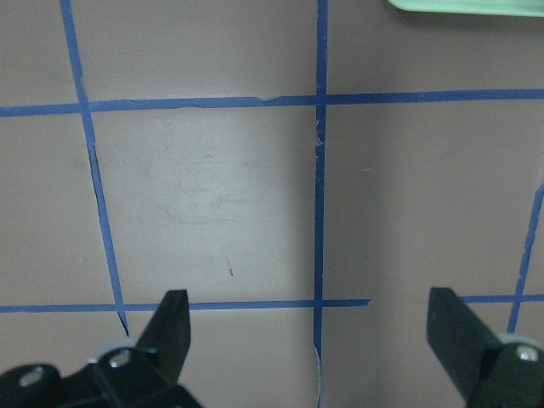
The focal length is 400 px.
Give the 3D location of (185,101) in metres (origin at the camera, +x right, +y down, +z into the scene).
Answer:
(-0.093, -0.101, 0.398)

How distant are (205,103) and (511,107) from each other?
0.31 metres

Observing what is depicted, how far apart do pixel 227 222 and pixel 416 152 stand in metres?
0.22

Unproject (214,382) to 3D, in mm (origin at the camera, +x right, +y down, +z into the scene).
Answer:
(-84, 234, 518)

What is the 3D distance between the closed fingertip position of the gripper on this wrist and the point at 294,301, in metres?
0.33

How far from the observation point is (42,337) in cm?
49.5

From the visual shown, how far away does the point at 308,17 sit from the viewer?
37.4 centimetres

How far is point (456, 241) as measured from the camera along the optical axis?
452mm

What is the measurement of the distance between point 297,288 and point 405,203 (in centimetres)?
15.7

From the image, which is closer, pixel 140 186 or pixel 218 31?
pixel 218 31

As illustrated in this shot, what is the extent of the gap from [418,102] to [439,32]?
6.6 cm

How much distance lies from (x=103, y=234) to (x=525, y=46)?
47.9 centimetres

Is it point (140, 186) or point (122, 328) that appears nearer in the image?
point (140, 186)

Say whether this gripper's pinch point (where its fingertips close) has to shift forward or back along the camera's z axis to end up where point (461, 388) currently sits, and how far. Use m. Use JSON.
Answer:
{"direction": "back", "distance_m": 0.042}

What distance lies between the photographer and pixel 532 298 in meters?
0.48

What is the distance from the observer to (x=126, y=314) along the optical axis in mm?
483

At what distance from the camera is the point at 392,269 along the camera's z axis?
46.3cm

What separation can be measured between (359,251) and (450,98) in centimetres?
18.8

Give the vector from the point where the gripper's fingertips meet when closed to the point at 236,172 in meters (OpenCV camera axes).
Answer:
(-0.056, -0.070, 0.264)

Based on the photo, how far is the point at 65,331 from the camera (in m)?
0.49

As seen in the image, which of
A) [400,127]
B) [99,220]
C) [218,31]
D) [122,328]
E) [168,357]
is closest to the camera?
[168,357]

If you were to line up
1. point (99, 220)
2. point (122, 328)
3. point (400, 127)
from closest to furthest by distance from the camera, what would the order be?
1. point (400, 127)
2. point (99, 220)
3. point (122, 328)

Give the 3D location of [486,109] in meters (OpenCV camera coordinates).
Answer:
(0.211, -0.095, 0.403)

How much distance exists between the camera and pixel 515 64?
38.8 centimetres

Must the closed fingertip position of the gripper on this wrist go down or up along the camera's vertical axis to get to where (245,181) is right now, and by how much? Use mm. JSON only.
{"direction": "up", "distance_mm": 61}

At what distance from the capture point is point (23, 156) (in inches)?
16.44
